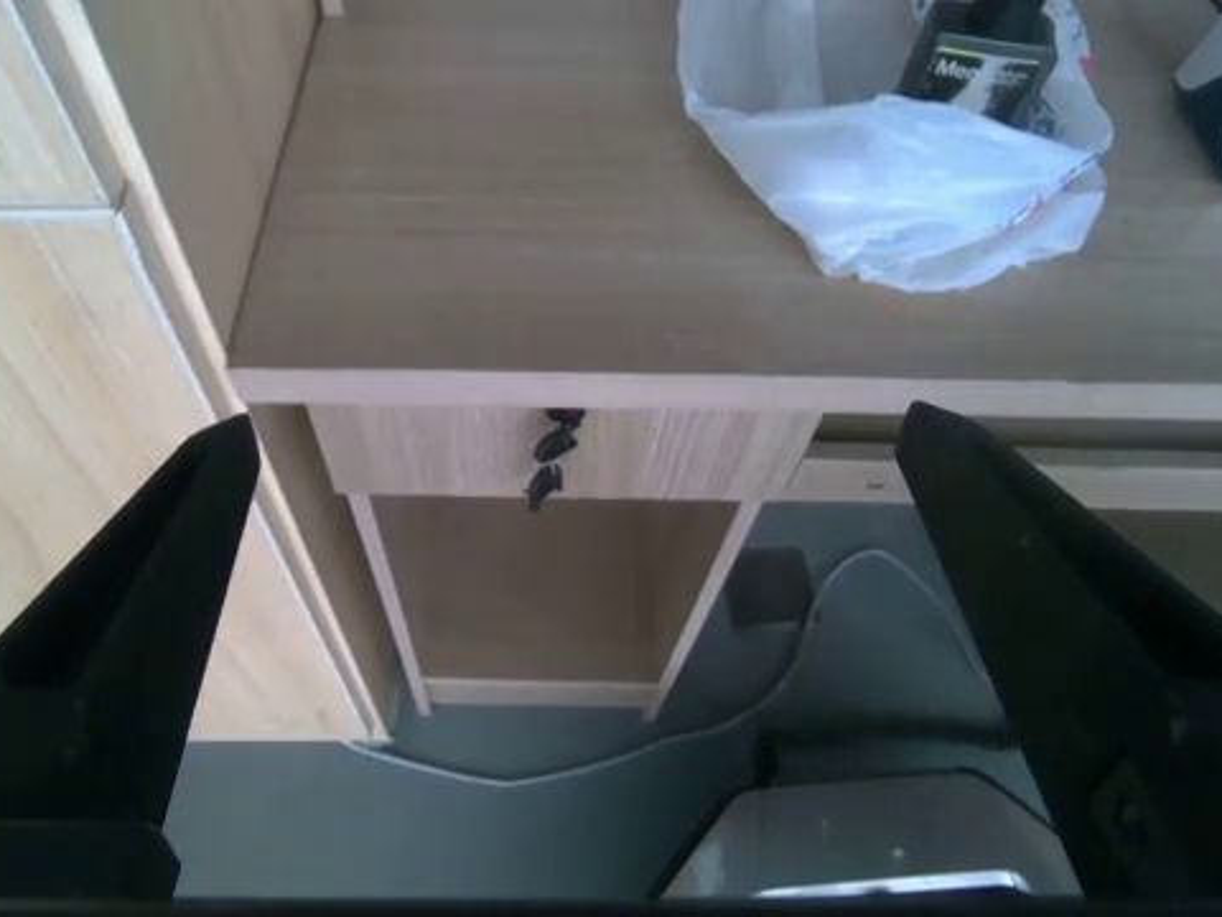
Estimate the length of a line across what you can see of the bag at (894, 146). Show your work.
Physical size ≈ 18.7 cm
Endpoints: (716, 146), (1108, 146)
Size in the image = 1108 - 716 = 392 px
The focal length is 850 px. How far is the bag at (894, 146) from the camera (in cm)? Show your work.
Depth = focal length · physical size / size in the image = 850 · 18.7 / 392 = 40.5 cm
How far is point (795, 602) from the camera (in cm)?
107.0
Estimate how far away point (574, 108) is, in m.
0.526
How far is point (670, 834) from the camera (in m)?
0.945
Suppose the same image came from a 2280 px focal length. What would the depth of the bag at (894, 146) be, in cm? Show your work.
Depth = focal length · physical size / size in the image = 2280 · 18.7 / 392 = 108.8 cm
